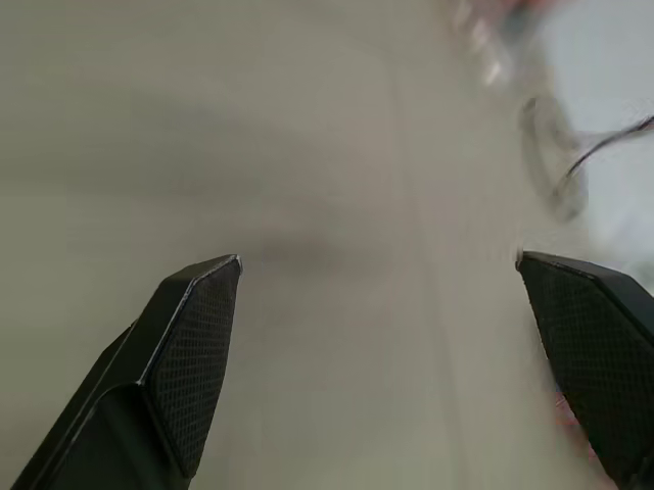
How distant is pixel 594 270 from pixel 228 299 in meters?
0.08

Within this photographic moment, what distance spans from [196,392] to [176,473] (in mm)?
13

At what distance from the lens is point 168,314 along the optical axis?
6.6cm

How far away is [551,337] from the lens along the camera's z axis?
0.09 meters

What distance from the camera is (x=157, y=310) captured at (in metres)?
0.07

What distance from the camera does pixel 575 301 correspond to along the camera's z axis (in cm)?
7.8

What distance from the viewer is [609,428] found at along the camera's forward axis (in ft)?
0.22

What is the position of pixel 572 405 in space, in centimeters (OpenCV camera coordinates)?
(4.9, 3.2, 7.9)

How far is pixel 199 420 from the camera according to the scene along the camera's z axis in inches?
2.86

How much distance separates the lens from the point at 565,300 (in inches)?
3.19

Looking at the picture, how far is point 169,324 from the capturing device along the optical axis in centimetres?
6.5

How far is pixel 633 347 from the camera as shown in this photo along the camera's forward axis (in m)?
0.06

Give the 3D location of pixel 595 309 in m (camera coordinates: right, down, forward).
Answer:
(0.048, 0.012, 0.071)

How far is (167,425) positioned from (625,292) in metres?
0.08

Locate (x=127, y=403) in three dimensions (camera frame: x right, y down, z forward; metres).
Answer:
(-0.028, 0.023, 0.057)

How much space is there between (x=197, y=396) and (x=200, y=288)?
19 mm
